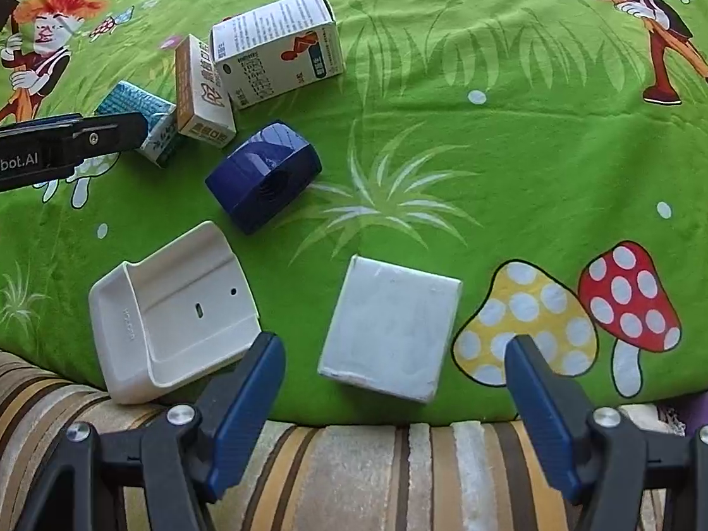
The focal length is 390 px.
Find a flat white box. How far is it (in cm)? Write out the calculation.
Position in the image: (390, 329)
Edge pixels: (374, 390), (405, 267)
Apparent span = √((405 - 374)² + (390 - 267)²) = 127 px
Physical span ≈ 4.3 cm
Depth = focal length · physical span / apparent span = 390 · 4.3 / 127 = 13.2 cm
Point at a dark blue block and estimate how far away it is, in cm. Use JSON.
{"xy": [264, 177], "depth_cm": 16.0}
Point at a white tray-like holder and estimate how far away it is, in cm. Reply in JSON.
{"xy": [176, 310], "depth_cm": 16.4}
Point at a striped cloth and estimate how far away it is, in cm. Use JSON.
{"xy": [365, 506], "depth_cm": 9.6}
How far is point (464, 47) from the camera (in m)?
0.22
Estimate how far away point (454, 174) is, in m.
0.19
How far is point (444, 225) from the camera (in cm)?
17.6
